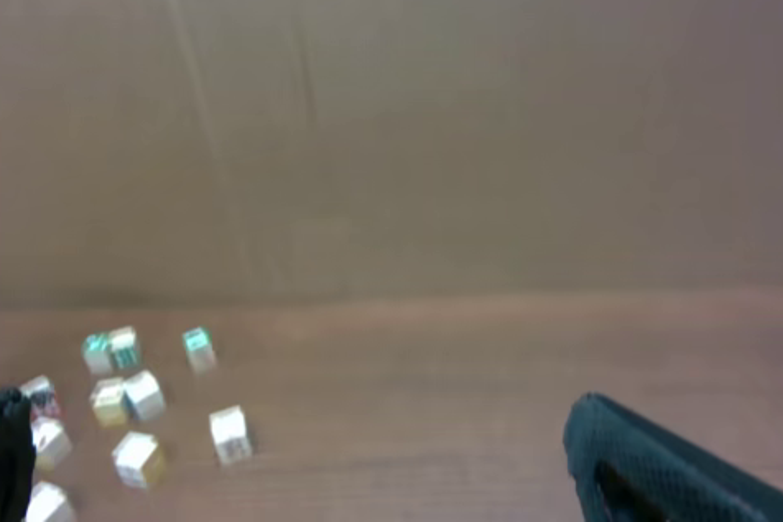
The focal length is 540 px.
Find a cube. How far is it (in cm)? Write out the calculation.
Position in the image: (140, 463)
Opposite edges: (117, 471), (160, 450)
Size in the image = √((160 - 117)² + (471 - 450)²) = 48 px
Physical size ≈ 4.2 cm
Depth = focal length × physical size / size in the image = 540 × 4.2 / 48 = 47.2 cm
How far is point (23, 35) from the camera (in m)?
0.680
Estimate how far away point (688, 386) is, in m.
0.475
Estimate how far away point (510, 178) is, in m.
0.604
